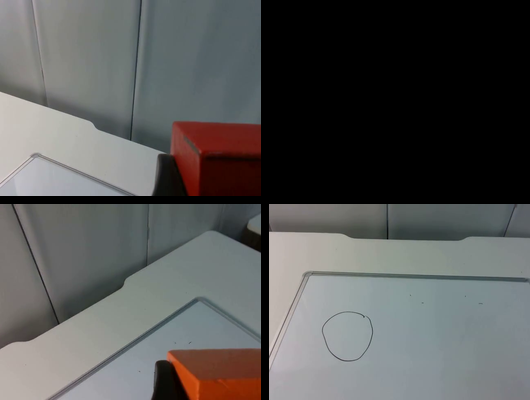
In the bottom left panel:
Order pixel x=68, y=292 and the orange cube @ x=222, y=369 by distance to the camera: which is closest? The orange cube @ x=222, y=369.
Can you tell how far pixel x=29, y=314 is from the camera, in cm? 75.6 cm.
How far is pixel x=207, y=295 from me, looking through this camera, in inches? 32.2 in.
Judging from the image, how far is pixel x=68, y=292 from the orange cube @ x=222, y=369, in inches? 29.4 in.
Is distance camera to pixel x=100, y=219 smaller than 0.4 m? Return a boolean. False
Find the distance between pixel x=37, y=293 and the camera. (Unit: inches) 28.7 in.
